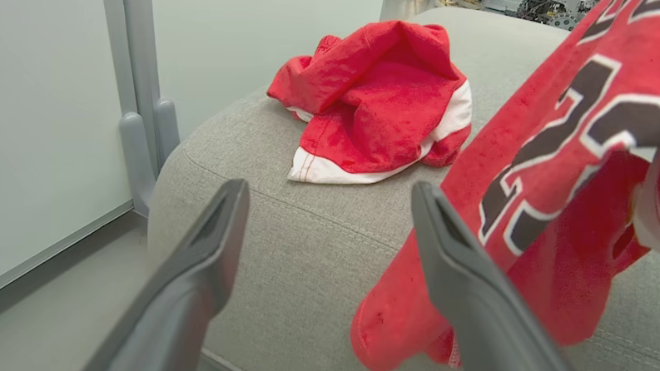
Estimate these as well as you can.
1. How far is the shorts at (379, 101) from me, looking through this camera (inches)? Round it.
13 in.
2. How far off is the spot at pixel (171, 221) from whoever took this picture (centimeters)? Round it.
39 cm.
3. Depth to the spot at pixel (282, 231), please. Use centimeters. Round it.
34 cm.
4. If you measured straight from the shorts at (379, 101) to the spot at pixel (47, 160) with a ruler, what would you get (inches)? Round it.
19 in.
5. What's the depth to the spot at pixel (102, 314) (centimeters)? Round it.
59 cm.
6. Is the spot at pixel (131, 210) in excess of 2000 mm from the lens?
No.
